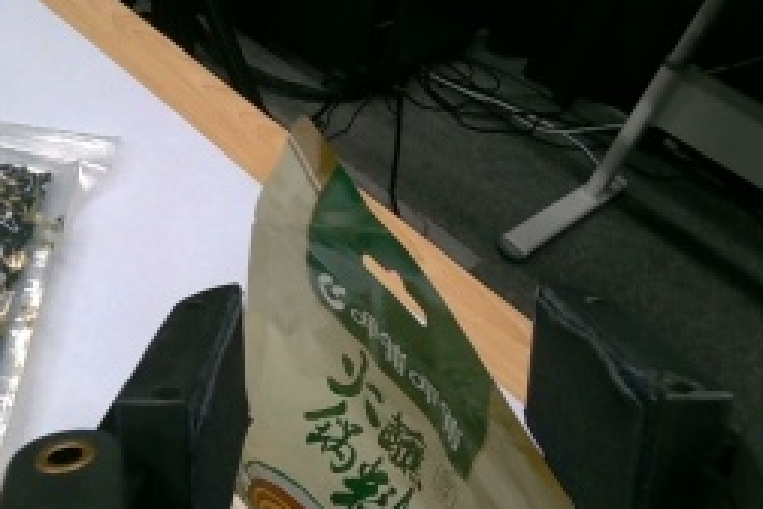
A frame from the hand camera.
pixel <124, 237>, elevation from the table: 0 mm
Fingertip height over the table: 189 mm
